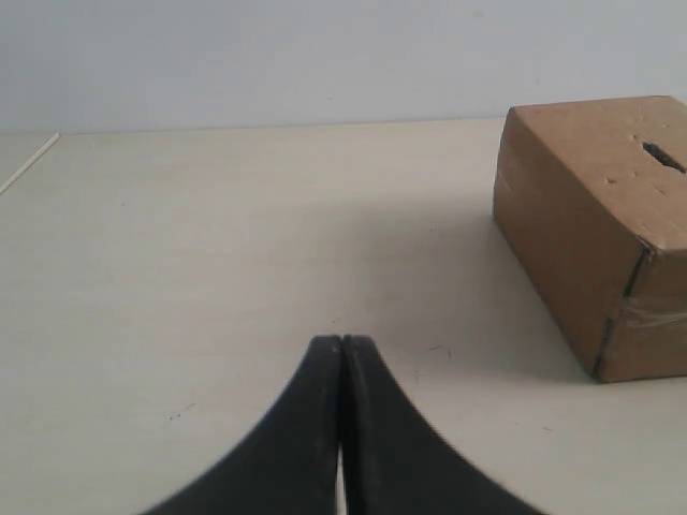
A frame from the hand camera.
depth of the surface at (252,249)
45.5 centimetres

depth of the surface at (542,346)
35.0 centimetres

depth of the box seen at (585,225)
31.3 centimetres

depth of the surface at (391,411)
8.4 centimetres

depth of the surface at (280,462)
6.9 centimetres

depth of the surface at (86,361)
35.9 centimetres

